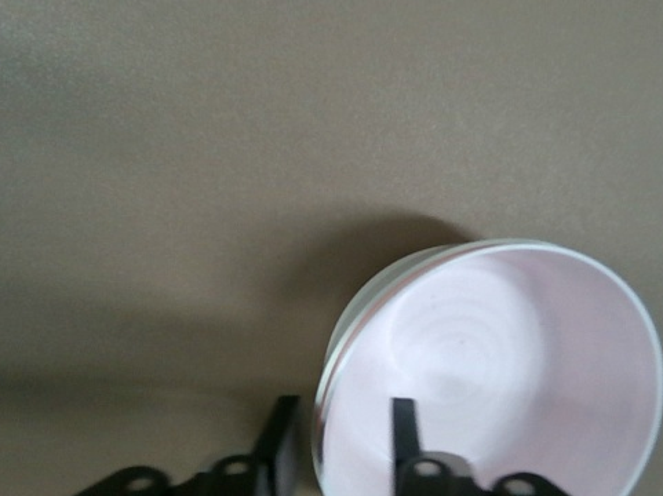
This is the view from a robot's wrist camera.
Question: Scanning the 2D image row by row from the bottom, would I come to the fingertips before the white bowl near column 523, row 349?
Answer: yes

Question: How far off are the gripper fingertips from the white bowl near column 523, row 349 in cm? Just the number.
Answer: 8.0

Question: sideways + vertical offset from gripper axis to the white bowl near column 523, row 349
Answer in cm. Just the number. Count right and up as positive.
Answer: 6.5, 2.0

